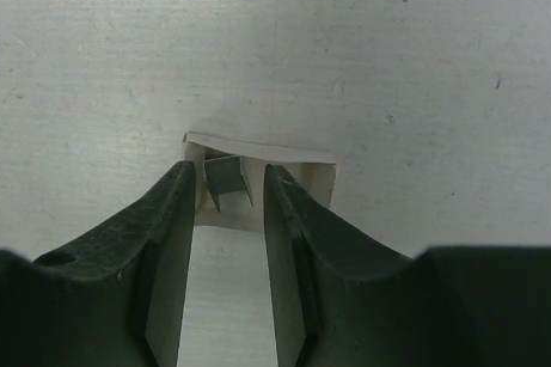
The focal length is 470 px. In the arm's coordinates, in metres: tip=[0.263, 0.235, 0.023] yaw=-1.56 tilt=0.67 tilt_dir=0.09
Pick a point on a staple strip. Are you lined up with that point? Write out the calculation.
Staple strip: at (230, 189)
Where the gripper would land if it went straight down: (232, 158)
Gap right in the image ≈ 0.000 m
Gap up in the image ≈ -0.012 m
Image right, in the arm's axes = (cos(yaw), sin(yaw)) = (cos(-1.56), sin(-1.56)) = (0.011, -1.000)
Image up, in the arm's axes = (-sin(yaw), cos(yaw)) = (1.000, 0.011)
Move = gap right × image right + gap up × image up = 0.000 × (0.011, -1.000) + (-0.012) × (1.000, 0.011) = (-0.012, 0.000) m
Target = tip + move = (0.263, 0.235) + (-0.012, 0.000) = (0.251, 0.235) m
Distance to move = √((-0.012)² + 0.000²) = 0.012 m
Lined up (within 0.02 m)? 0.012 < 0.02, so yes
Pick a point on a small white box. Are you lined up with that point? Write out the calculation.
Small white box: at (312, 176)
Where the gripper would land if it went straight down: (232, 158)
Gap right in the image ≈ 0.029 m
Gap up in the image ≈ -0.007 m
Image right, in the arm's axes = (cos(yaw), sin(yaw)) = (cos(-1.56), sin(-1.56)) = (0.011, -1.000)
Image up, in the arm's axes = (-sin(yaw), cos(yaw)) = (1.000, 0.011)
Move = gap right × image right + gap up × image up = 0.029 × (0.011, -1.000) + (-0.007) × (1.000, 0.011) = (-0.007, -0.029) m
Target = tip + move = (0.263, 0.235) + (-0.007, -0.029) = (0.256, 0.206) m
Distance to move = √((-0.007)² + (-0.029)²) = 0.030 m
Lined up (within 0.02 m)? 0.030 ≥ 0.02, so no
